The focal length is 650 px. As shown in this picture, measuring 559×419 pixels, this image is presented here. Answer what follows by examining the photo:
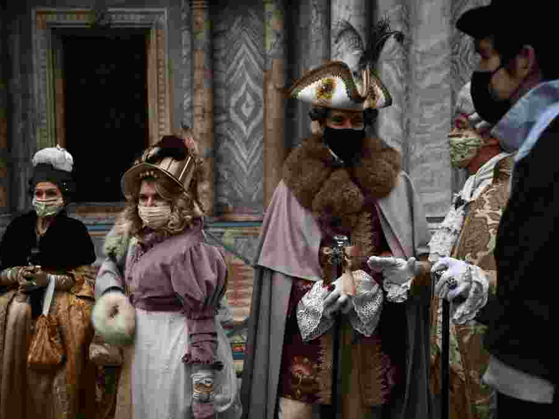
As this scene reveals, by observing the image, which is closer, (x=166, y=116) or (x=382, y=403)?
(x=382, y=403)

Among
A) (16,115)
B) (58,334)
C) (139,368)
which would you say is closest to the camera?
(139,368)

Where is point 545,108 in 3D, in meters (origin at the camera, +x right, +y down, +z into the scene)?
(0.63, -0.24, 1.54)

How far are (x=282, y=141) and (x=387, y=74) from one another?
2.97 meters

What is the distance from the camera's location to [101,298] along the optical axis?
10.3 feet

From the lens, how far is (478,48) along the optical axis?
1.85 metres

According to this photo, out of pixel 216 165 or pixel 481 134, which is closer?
pixel 481 134

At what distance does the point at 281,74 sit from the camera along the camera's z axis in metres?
8.74

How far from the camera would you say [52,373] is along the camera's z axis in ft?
12.3

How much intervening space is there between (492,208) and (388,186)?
642 mm

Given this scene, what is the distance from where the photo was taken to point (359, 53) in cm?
365

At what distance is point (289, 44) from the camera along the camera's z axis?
8.99m

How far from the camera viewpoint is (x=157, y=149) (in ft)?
10.7

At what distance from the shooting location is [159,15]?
351 inches

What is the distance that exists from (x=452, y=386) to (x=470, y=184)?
0.94 metres

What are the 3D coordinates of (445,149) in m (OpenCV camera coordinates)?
(1.47, -0.53, 5.77)

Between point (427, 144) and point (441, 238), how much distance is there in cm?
286

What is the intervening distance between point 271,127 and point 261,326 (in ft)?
18.3

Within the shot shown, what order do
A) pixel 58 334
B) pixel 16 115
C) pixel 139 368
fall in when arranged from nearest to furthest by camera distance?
pixel 139 368
pixel 58 334
pixel 16 115

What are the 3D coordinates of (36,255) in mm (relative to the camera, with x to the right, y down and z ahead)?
(-1423, 266, 3843)

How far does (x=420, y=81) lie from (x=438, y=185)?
38.1 inches

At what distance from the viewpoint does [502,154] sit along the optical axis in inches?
119

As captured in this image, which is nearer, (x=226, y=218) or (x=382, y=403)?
(x=382, y=403)
